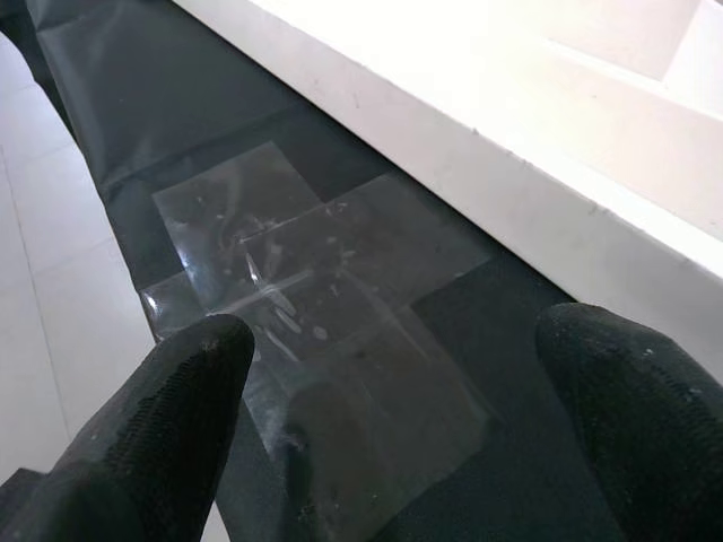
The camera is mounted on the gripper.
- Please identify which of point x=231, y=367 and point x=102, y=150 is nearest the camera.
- point x=231, y=367
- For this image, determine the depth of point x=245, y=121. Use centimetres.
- 24.7 centimetres
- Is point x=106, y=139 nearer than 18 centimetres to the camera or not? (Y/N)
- N
